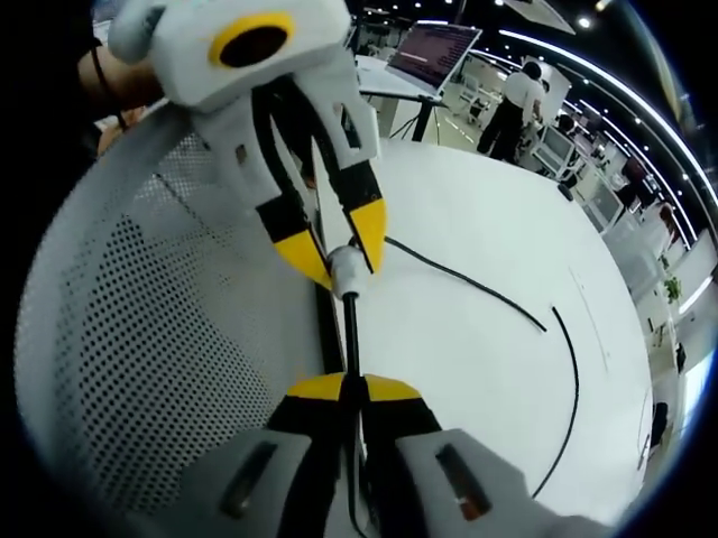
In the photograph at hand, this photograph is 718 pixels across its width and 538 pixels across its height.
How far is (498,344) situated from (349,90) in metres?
0.331

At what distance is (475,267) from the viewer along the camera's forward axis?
1.136 ft

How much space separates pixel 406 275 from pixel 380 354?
0.116 metres

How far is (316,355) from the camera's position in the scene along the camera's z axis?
24.5cm

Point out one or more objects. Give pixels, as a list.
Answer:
- thin black cable (350, 331)

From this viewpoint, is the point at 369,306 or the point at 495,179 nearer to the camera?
the point at 369,306

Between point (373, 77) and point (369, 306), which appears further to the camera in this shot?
point (373, 77)

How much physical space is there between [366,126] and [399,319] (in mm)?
224

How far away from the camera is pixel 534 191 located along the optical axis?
60.2 cm

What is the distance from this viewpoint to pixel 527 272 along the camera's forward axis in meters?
0.368

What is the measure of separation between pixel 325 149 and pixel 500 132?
3.552 meters

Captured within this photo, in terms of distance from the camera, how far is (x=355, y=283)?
127 mm

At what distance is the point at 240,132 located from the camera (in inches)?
3.28

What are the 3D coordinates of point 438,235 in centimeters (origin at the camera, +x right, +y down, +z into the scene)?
(12.9, -5.9, 36.9)

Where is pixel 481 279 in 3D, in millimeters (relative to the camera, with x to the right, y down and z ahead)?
(191, 12, 335)

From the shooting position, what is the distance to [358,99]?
0.088 m

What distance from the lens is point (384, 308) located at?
0.920 ft

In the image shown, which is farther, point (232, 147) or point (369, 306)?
point (369, 306)
